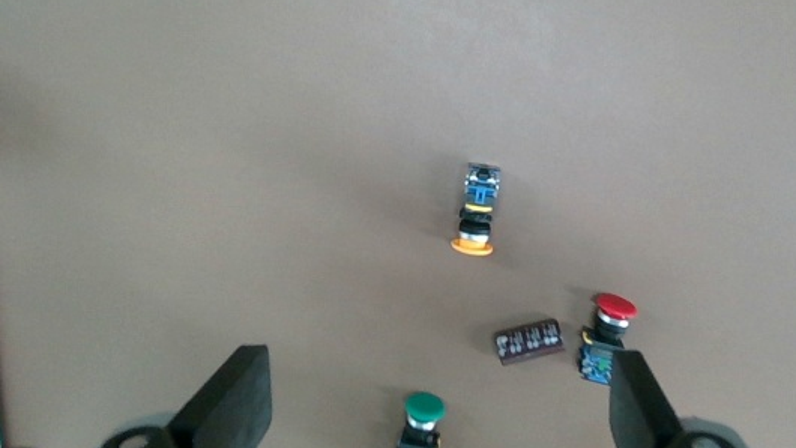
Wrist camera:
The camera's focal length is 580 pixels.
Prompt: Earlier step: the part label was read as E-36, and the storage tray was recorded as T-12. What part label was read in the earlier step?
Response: E-36

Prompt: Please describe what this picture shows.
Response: The picture shows a plain beige-grey surface on which lie three push-button switches with yellow-orange, red and green caps and a dark cylindrical component with pale printing, with two dark gripper fingers visible at the lower edge.

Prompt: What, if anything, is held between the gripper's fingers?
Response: The gripper does not appear to be holding anything.

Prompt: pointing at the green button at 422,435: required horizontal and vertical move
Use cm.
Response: It needs 4.4 cm to the left and 25.1 cm down.

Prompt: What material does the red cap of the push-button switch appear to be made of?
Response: Plastic

